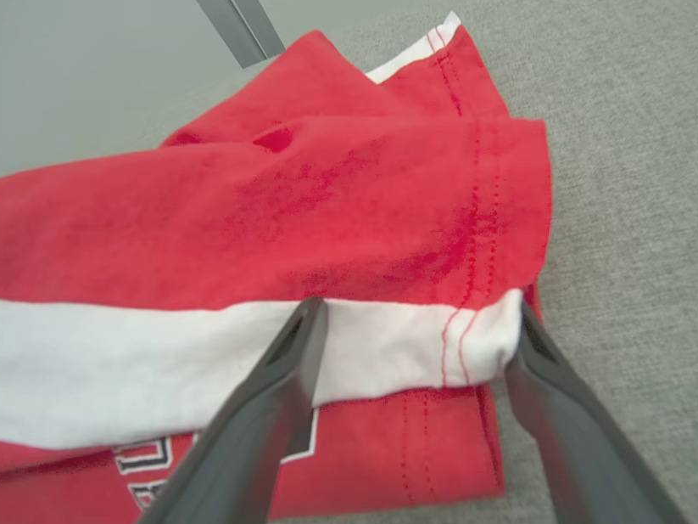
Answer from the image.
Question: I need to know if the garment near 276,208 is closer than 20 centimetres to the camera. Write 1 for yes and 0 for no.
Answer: 1

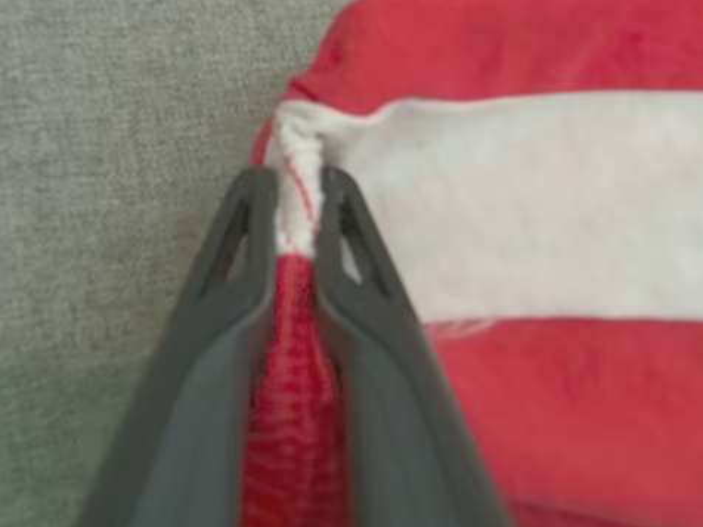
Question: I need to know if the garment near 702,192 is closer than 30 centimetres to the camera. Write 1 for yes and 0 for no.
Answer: 1

